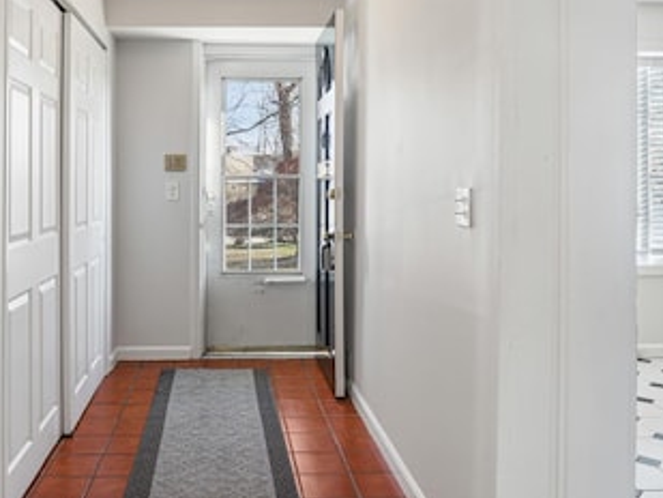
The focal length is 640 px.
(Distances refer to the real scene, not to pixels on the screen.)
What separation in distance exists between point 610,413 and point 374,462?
135cm

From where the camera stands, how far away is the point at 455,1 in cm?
206

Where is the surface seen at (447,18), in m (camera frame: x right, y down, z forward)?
(0.37, -0.77, 2.14)

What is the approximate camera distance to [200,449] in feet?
9.85

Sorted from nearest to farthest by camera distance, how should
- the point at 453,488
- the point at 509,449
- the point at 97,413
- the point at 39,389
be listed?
the point at 509,449 < the point at 453,488 < the point at 39,389 < the point at 97,413

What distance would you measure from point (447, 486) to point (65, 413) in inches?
71.5

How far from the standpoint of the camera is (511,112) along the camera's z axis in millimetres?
1764

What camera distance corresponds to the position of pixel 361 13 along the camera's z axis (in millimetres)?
3401

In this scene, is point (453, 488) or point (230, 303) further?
point (230, 303)

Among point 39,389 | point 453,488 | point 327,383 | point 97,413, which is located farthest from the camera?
point 327,383

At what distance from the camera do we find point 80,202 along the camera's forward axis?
322 centimetres

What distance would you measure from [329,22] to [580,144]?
2.40 meters

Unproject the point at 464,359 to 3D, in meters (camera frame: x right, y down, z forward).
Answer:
(0.39, 0.33, 2.09)

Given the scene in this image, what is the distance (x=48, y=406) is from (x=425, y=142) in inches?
78.1

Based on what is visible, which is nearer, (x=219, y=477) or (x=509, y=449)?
(x=509, y=449)

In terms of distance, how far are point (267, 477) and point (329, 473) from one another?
0.89 feet

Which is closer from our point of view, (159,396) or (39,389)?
(39,389)

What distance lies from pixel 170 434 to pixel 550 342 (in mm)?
2001

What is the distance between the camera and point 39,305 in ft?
8.47

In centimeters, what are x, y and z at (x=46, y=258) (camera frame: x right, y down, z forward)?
(-124, 5, 266)

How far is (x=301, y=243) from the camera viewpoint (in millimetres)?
4790

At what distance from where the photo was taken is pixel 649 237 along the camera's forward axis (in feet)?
17.1

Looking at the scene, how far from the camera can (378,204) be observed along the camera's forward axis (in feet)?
10.3
